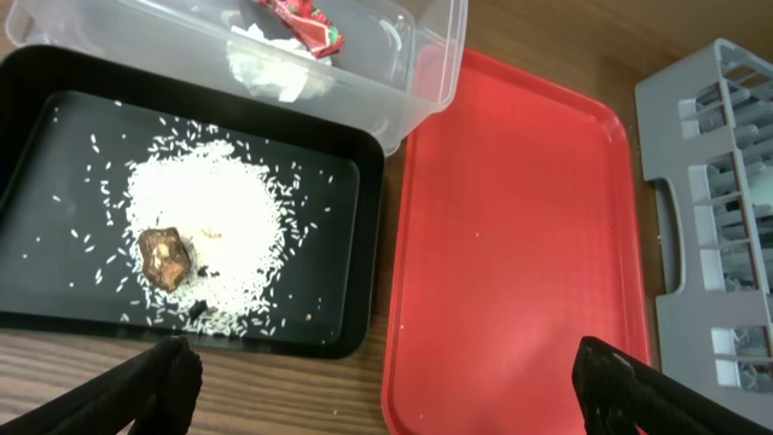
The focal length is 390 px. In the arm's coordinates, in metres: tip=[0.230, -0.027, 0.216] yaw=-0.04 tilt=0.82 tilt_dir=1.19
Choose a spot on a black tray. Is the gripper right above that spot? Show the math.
Black tray: pixel (63, 85)
Where the gripper would land: (283, 346)
Error right in the image: about -0.178 m
Error up in the image: about 0.183 m
Image right, in the arm's axes = (cos(yaw), sin(yaw)) = (cos(-0.04), sin(-0.04)) = (0.999, -0.040)
Image up, in the arm's axes = (-sin(yaw), cos(yaw)) = (0.040, 0.999)
Move = error right * image right + error up * image up = -0.178 * (0.999, -0.040) + 0.183 * (0.040, 0.999) = (-0.171, 0.190) m
New position = tip + move = (0.230, -0.027) + (-0.171, 0.190) = (0.059, 0.163) m
Length of the move = sqrt((-0.171)^2 + 0.190^2) = 0.256 m
Lined up (within 0.02 m)? 0.256 >= 0.02, so no
